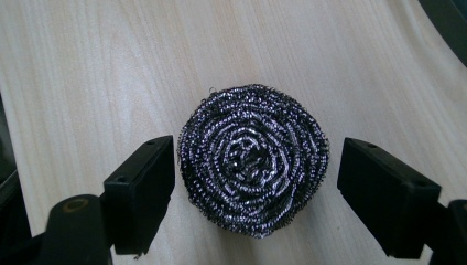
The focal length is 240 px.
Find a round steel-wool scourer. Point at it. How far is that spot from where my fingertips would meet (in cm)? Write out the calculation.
Where the fingertips would meet: at (252, 146), depth: about 11.2 cm
Round steel-wool scourer: at (253, 144), depth: about 8.7 cm
Ahead = object depth - fingertip depth = 8.7 - 11.2 = -2.5 cm
Right of the fingertips: about -0.1 cm
Down from the fingertips: about -0.2 cm
Total distance = sqrt(ahead^2 + right^2 + down^2) = sqrt((-2.5)^2 + (-0.1)^2 + (-0.2)^2) = 2.5 cm
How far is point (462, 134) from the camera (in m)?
0.12
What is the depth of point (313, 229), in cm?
12.1
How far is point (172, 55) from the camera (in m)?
0.13
